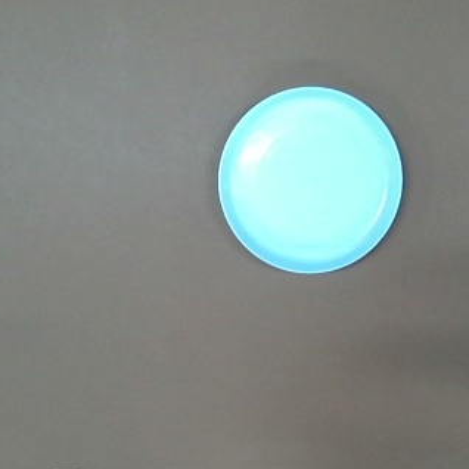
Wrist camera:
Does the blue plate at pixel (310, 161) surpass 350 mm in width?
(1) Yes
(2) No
(2)
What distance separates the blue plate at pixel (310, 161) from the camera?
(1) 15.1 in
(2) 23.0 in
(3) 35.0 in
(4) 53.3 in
(2)
